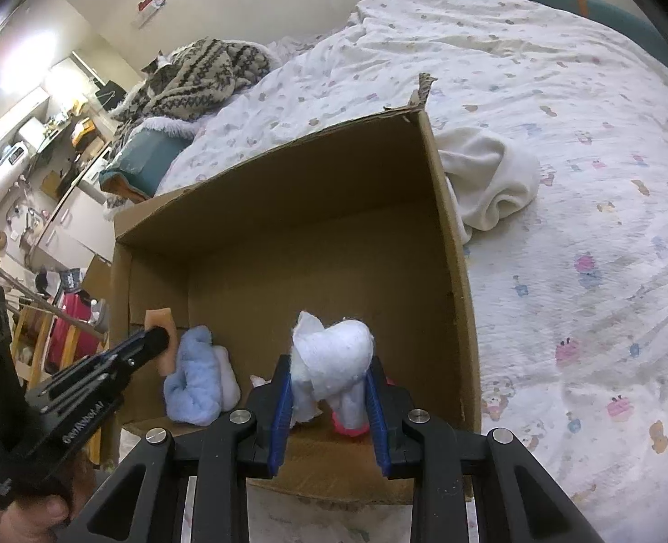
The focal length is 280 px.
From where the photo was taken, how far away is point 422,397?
0.582 ft

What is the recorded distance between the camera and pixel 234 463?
5.5 centimetres

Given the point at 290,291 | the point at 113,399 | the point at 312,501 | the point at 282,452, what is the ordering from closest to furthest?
the point at 282,452
the point at 113,399
the point at 312,501
the point at 290,291

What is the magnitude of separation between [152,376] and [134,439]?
0.483 feet

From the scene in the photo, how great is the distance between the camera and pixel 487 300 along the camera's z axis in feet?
0.636

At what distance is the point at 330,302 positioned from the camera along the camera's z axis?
0.734 ft

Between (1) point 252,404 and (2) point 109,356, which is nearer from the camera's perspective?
(1) point 252,404

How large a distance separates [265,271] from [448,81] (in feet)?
1.484

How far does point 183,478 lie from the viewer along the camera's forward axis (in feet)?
0.191

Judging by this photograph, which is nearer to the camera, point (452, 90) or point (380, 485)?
point (380, 485)

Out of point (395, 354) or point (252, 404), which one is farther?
point (395, 354)

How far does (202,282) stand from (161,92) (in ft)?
2.333

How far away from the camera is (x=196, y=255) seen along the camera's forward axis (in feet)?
0.939

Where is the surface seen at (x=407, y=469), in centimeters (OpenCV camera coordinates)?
(2.0, 5.3, 6.0)

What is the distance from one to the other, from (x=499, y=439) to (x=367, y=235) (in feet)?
0.595

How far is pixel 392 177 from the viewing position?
177 millimetres

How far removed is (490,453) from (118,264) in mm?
303

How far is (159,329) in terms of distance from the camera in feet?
0.556

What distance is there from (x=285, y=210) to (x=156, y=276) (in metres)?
0.164

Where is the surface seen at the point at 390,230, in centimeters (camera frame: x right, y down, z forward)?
(4.4, -3.2, 21.6)

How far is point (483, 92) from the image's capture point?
337 millimetres

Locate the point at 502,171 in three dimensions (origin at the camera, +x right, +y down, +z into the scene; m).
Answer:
(0.131, -0.081, 0.181)

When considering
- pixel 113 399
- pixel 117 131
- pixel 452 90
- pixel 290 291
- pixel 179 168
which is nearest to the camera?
pixel 113 399
